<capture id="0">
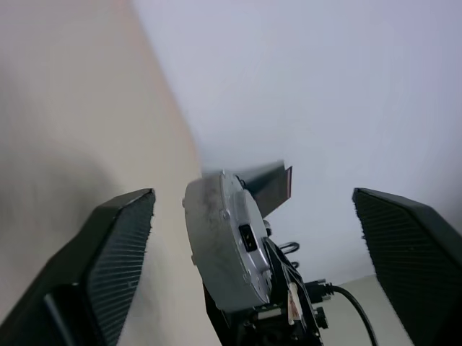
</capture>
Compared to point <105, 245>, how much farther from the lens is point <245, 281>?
49 millimeters

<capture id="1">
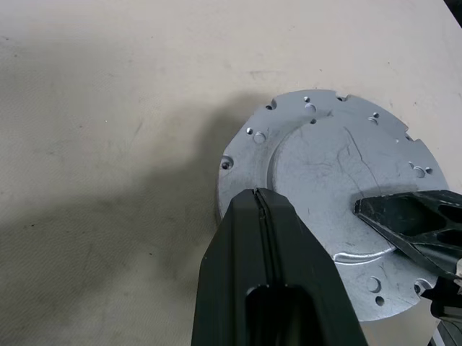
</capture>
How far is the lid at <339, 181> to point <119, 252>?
90 millimeters

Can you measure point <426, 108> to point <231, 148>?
207 millimeters

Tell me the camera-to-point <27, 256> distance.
98 millimeters

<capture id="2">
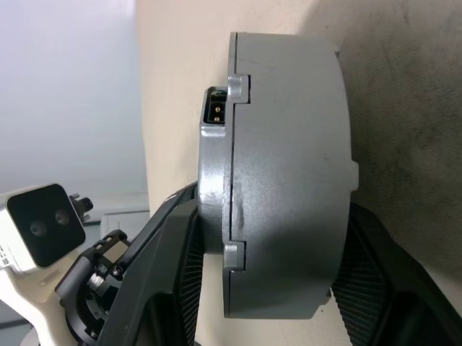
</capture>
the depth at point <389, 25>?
86 millimeters

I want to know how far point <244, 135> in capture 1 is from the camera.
117 millimeters

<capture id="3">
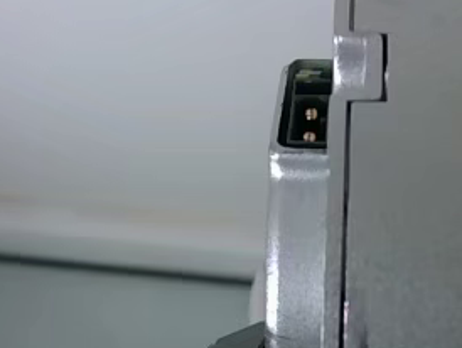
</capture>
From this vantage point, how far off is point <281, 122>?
91 millimeters

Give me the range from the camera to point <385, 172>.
70 millimeters

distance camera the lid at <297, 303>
80 millimeters

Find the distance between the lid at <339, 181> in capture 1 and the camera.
110 millimeters

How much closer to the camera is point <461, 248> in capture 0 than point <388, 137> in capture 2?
26 millimeters

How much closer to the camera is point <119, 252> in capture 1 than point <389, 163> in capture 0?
742 millimeters

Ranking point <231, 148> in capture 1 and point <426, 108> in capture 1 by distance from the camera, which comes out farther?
point <426, 108> in capture 1

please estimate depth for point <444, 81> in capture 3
74 millimeters

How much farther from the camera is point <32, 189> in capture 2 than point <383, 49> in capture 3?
75 millimeters

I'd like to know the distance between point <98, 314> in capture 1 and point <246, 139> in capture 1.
85 millimeters

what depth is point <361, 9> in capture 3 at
82 millimeters

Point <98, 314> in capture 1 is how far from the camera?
102 millimeters

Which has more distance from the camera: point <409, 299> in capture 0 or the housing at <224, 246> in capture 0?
the housing at <224, 246> in capture 0

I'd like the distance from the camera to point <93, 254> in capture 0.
61 millimeters

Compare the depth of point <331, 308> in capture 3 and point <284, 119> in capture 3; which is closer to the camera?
point <331, 308> in capture 3

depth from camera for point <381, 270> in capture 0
86 millimeters

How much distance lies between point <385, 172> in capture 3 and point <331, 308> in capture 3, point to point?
15 millimeters

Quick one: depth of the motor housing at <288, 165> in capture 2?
67 millimeters

